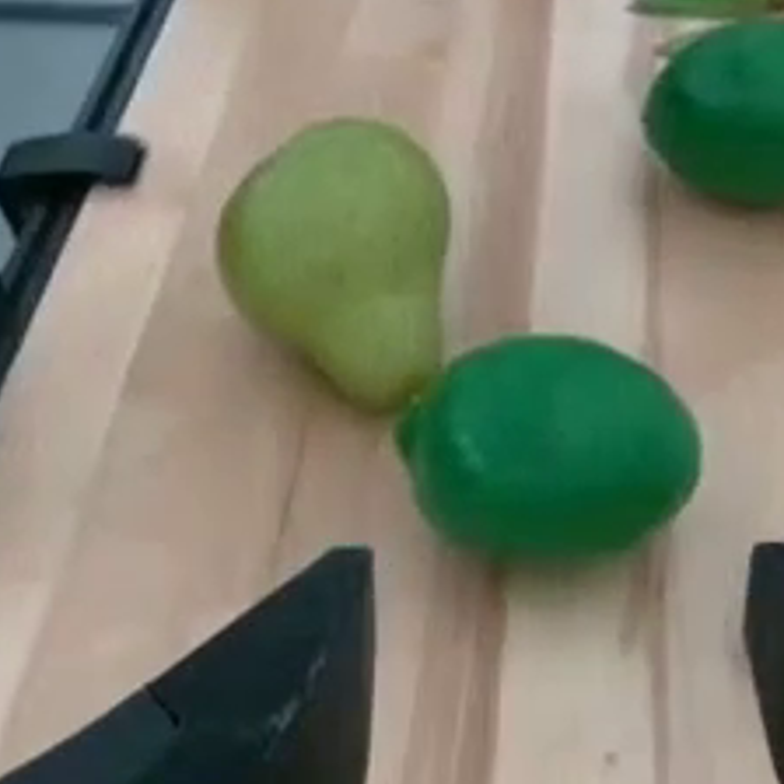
Sweeping your eyes across from the right edge, would the lime @ 768,124 be seen before or after the midpoint? Format: JSON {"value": "before"}
Suppose the frame were flipped horizontally; would the lime @ 768,124 then be leftward of the pear @ 341,211? Format: JSON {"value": "yes"}
